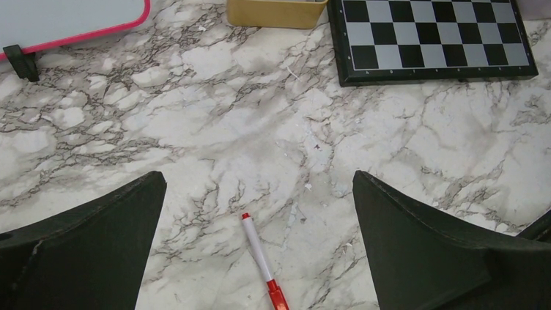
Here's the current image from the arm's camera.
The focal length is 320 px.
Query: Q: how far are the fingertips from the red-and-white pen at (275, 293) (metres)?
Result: Approximately 0.215 metres.
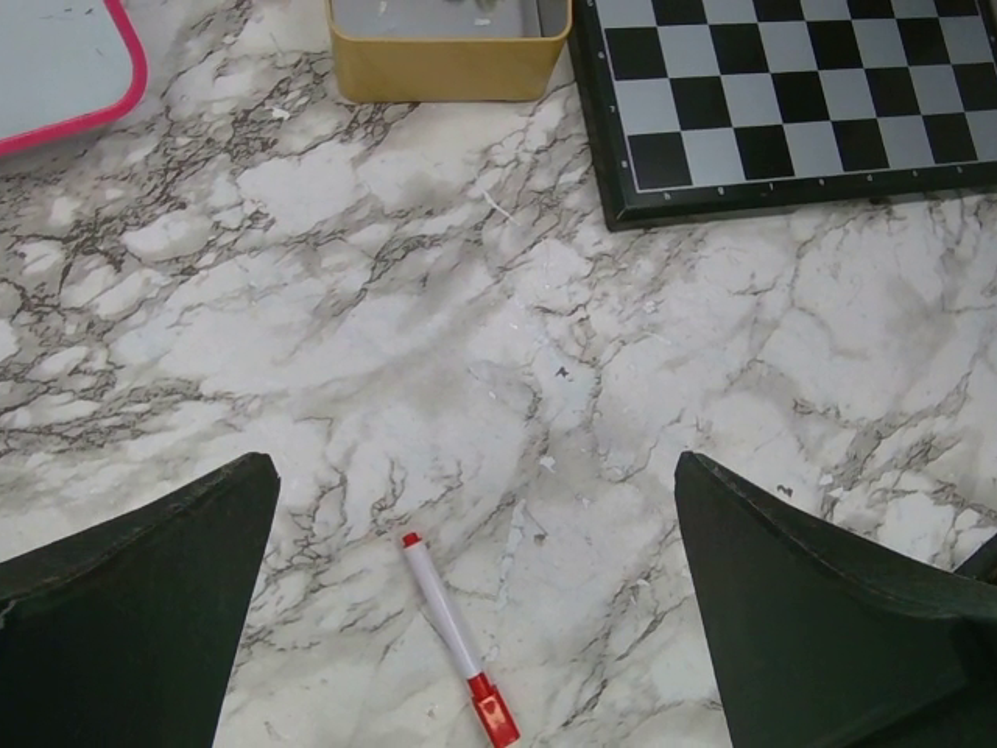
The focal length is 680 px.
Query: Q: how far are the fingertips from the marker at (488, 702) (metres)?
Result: Approximately 0.202 metres.
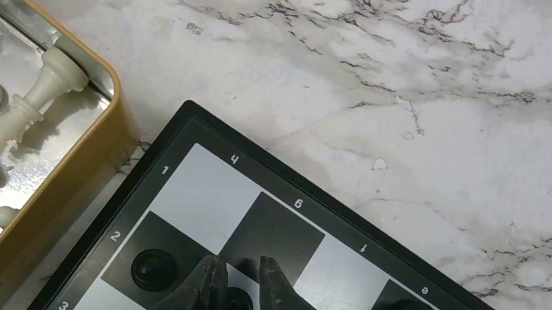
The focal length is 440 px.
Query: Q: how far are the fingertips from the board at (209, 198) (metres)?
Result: Approximately 0.036 metres.
